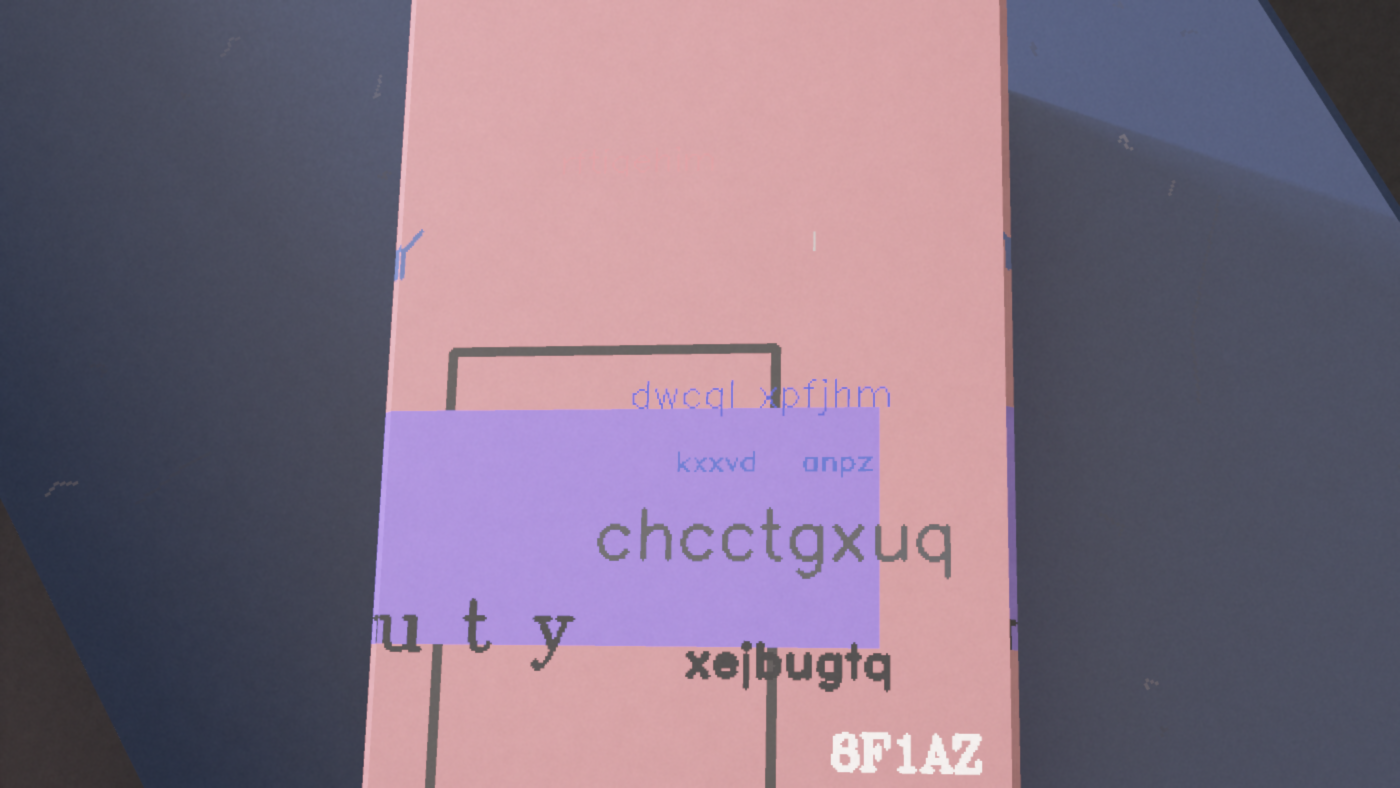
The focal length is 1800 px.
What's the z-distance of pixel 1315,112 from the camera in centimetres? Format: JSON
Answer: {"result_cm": 26.2}
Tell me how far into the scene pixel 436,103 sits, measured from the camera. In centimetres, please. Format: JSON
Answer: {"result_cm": 19.6}
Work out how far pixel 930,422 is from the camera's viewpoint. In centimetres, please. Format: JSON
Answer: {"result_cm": 18.0}
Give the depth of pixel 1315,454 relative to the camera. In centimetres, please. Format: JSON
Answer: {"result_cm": 25.0}
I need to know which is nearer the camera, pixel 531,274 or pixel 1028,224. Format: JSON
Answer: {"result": "pixel 531,274"}
